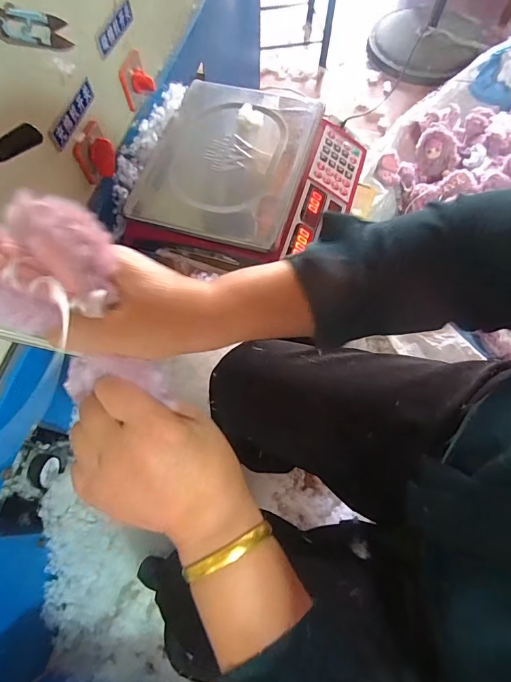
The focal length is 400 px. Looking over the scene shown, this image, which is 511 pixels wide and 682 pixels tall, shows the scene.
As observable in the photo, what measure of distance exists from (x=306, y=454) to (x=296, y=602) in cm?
23.2

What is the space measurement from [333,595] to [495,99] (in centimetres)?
168.2

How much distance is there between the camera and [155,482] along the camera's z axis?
0.239 m

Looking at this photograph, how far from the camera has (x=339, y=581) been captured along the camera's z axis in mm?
398

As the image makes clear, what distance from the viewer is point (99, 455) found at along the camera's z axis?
9.68 inches

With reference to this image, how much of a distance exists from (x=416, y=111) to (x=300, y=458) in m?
1.212

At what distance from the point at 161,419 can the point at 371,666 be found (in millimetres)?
310

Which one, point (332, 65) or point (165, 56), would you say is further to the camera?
point (332, 65)

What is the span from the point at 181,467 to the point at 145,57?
0.633 metres

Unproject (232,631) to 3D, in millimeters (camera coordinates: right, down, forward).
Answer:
(-14, 174, 242)

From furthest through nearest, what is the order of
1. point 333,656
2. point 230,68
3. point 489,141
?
1. point 230,68
2. point 489,141
3. point 333,656

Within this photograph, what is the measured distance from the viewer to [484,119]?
1.159 meters

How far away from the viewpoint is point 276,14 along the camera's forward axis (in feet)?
4.906

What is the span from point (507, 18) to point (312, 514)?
2033mm

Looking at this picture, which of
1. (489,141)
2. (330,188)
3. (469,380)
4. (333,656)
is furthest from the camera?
(489,141)

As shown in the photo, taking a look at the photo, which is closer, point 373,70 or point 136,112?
point 136,112

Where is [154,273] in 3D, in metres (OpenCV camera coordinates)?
(-0.064, -0.043, 0.256)

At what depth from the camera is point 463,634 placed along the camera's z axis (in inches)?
8.32

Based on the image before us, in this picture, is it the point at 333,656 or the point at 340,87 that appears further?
the point at 340,87

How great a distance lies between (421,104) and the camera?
49.18 inches

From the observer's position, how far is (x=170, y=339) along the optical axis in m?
0.249

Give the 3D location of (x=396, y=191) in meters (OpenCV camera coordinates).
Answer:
(0.405, -0.431, 1.164)

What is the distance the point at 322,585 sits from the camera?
396 millimetres
